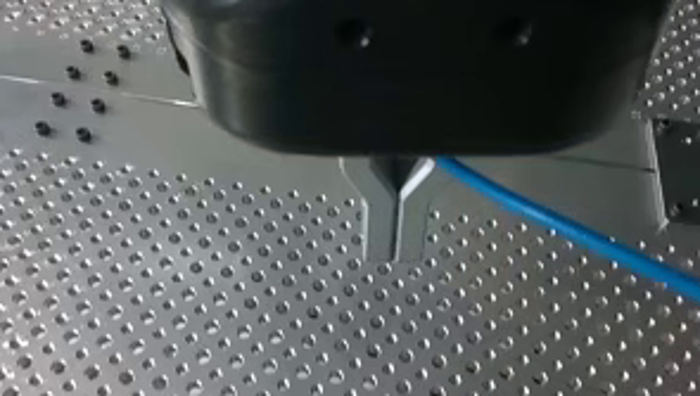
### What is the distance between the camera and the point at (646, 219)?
~50.8 cm.

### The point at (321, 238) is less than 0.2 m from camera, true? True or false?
False.

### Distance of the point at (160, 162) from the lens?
~51.3 cm.

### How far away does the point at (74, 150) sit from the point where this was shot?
~51.4 cm.

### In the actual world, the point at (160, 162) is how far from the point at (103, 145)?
~4.5 cm.

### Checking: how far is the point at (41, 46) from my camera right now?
~57.5 cm.

